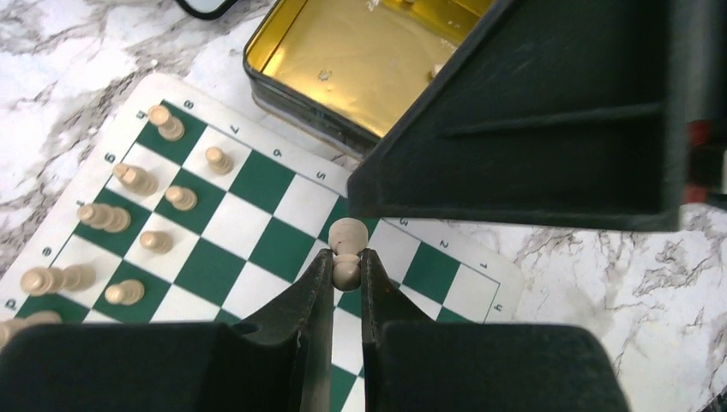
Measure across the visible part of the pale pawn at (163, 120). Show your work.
Actual size ≈ 2.9 cm
Opposite edges: (150, 108), (180, 137)
Apparent size = sqrt((180 - 150)^2 + (137 - 108)^2) = 42 px
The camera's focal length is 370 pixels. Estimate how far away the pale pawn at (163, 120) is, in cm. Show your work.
Depth = focal length * actual size / apparent size = 370 * 2.9 / 42 = 25.5 cm
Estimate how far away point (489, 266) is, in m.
0.30
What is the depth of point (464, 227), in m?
0.30
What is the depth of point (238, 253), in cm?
26.6
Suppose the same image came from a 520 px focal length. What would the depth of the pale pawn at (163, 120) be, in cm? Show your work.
Depth = focal length * actual size / apparent size = 520 * 2.9 / 42 = 35.9 cm
